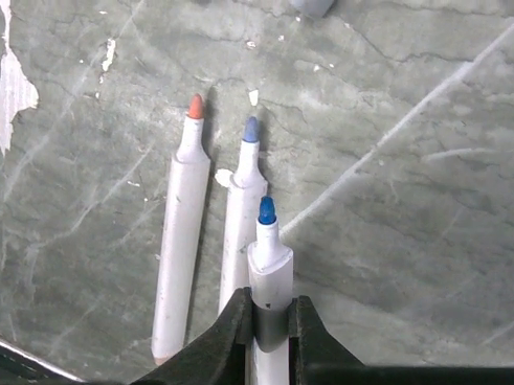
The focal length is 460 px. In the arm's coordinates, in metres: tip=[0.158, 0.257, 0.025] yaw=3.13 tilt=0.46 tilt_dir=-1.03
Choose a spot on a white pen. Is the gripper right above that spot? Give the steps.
White pen: pixel (268, 262)
Spot straight below the gripper: (293, 277)
Gap right in the picture ≈ 0.002 m
Gap up in the picture ≈ 0.024 m
Picture right, in the arm's axes = (cos(yaw), sin(yaw)) = (cos(3.13), sin(3.13)) = (-1.000, 0.012)
Picture up, in the arm's axes = (-sin(yaw), cos(yaw)) = (-0.012, -1.000)
Move = gap right * picture right + gap up * picture up = 0.002 * (-1.000, 0.012) + 0.024 * (-0.012, -1.000) = (-0.002, -0.024) m
Goal = tip + move = (0.158, 0.257) + (-0.002, -0.024) = (0.156, 0.233) m
Length of the move = sqrt((-0.002)^2 + (-0.024)^2) = 0.024 m
Lined up (within 0.02 m)? 0.024 >= 0.02, so no
